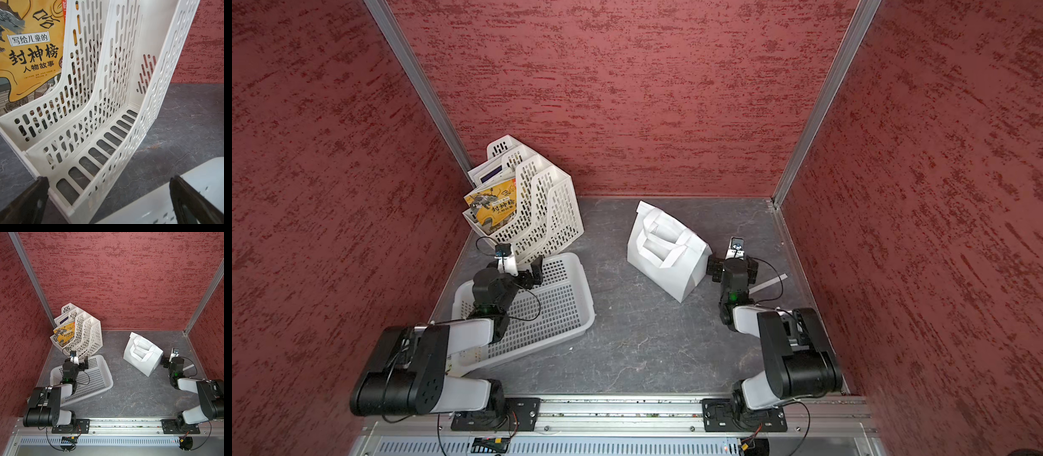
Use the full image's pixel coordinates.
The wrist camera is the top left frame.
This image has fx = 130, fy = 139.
**Question:** How much approach distance remains between the fingertips and the white file rack at [105, 125]? Tell me briefly.
**Answer:** Still 17.7 cm.

**Question:** How far is the yellow book at [12, 54] from the end effector fingertips? Tell me briefly.
**Answer:** 21.2 cm away.

**Question:** Sideways distance, fingertips to the white file rack at [105, 125]? Tell me briefly.
**Answer:** Best guess: 0.7 cm left.

